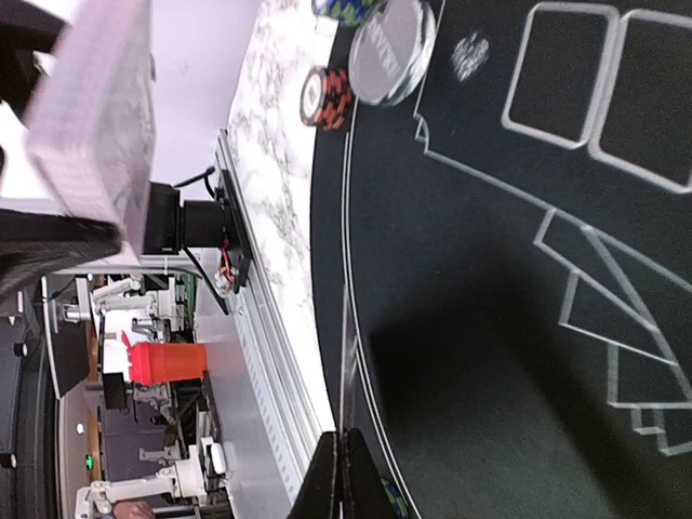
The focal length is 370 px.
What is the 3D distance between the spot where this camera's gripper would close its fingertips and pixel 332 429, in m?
0.14

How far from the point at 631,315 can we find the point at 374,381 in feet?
0.42

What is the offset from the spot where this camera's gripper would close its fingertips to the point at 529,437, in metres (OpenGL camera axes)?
(0.061, -0.007, -0.007)

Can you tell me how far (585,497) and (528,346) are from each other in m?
0.05

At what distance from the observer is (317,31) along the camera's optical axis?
0.840 ft

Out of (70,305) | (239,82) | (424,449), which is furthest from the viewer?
(70,305)

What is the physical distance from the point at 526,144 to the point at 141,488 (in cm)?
105.3

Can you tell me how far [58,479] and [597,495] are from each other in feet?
19.02

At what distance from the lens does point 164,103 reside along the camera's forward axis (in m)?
0.54

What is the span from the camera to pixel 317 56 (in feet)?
0.83

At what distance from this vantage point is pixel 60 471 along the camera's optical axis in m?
3.46

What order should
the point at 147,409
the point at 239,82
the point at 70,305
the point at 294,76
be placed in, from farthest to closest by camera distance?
the point at 147,409
the point at 70,305
the point at 239,82
the point at 294,76

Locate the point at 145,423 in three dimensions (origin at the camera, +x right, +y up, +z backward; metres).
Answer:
(-1.722, -1.494, -2.827)

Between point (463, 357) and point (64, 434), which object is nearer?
point (463, 357)

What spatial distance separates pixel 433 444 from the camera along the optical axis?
0.463 ft

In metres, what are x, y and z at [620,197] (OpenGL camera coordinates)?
(0.075, 0.016, -0.079)

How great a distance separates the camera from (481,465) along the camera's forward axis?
11.7 centimetres

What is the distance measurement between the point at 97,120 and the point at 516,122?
0.12 m

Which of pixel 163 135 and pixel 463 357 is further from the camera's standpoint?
pixel 163 135

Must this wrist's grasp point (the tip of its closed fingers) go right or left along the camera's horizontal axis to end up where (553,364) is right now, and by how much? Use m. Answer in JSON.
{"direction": "right", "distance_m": 0.064}

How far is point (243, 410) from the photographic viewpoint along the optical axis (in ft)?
1.44

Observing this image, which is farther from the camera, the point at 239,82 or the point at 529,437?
the point at 239,82

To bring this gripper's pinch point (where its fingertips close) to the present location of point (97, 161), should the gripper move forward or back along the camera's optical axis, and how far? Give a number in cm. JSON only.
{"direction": "back", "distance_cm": 2.8}

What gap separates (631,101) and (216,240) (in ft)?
1.46

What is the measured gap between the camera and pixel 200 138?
0.61 metres

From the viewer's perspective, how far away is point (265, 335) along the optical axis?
348 millimetres

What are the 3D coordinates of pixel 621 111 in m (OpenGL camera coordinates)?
(0.077, 0.039, -0.076)
